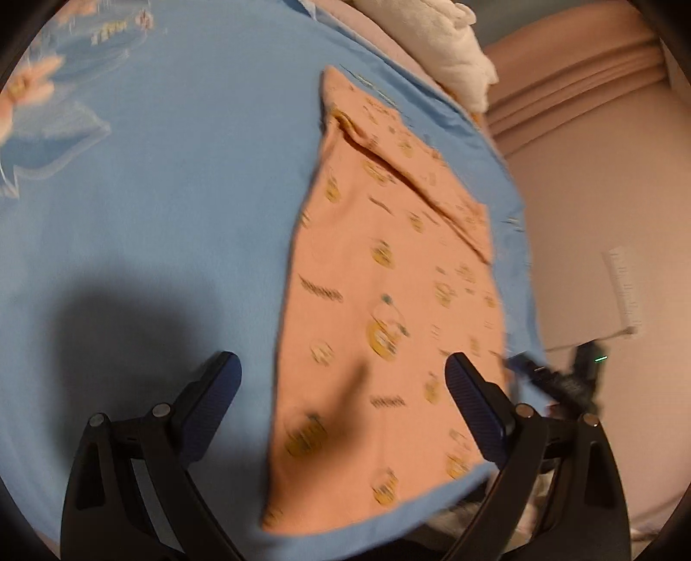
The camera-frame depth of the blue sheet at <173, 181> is 13.1 centimeters.
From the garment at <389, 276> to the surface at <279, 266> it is 10.7 centimeters.
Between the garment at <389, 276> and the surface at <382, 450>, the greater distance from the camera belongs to the garment at <389, 276>.
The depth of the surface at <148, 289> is 10.9 centimeters.
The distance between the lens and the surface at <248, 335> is 13.9 centimeters.
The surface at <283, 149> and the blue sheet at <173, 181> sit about 10.2 centimeters from each other.
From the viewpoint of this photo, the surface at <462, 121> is 54.1 centimeters away.
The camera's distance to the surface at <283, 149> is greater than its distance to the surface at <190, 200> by 6.5 centimeters.
